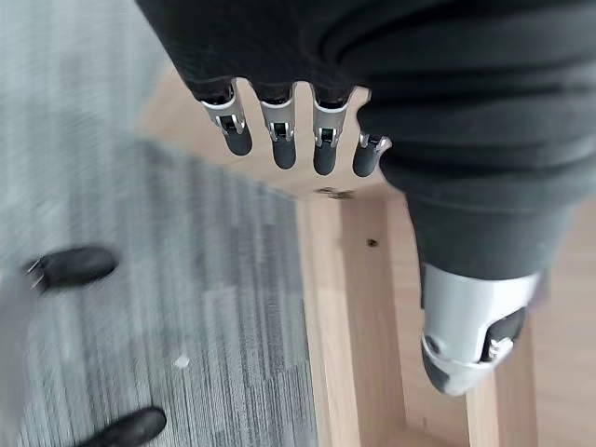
Using depth, how far is the point at 444,232 from the point at 226,272? In cm, please. Answer: roughly 65.7 centimeters
In this picture, how far from the camera is the point at 287,227? In cm, please. Answer: roughly 79.5 centimeters
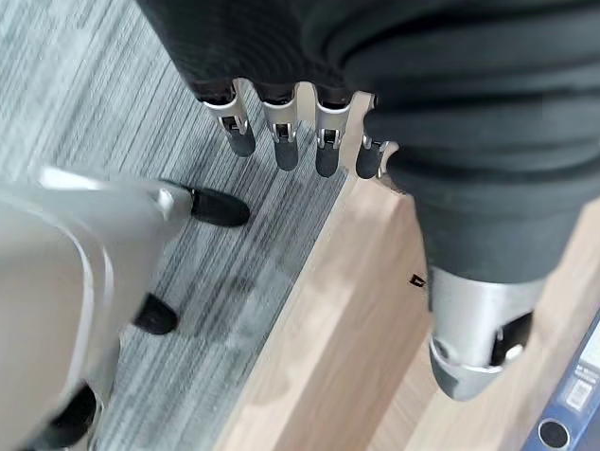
Using depth, how far is the point at 371,133 from the point at 498,60? In cm, please. Answer: roughly 2.8 centimeters
In this picture, how far from the camera is the point at 498,60? In cm, please. Answer: roughly 4.2 centimeters
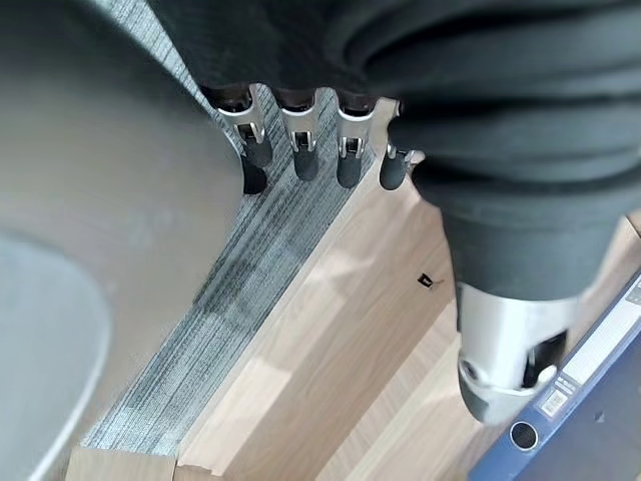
Using depth, how far is the point at 281,198 from the point at 305,378? In cm, please. Answer: roughly 39.6 centimeters
In this picture, how far from the camera is the point at 181,414? In cm, please. Answer: roughly 73.1 centimeters
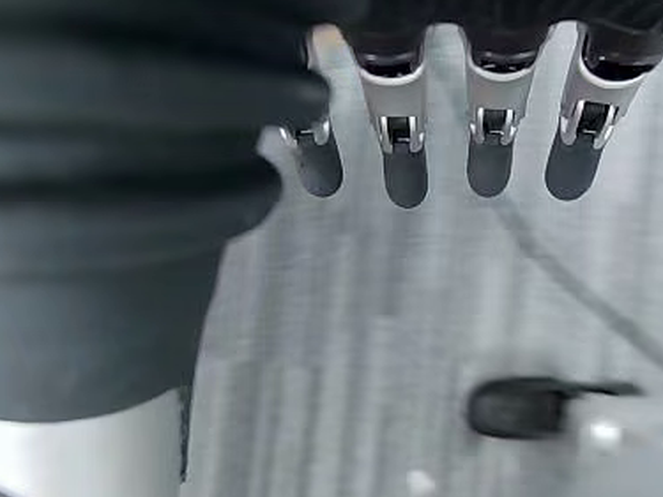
Using depth, how far is the point at 310,374 from the point at 662,216? In cm, please. Answer: roughly 42.5 centimeters
In this picture, how far from the camera is the point at 396,48? In cm, please. Answer: roughly 13.2 centimeters
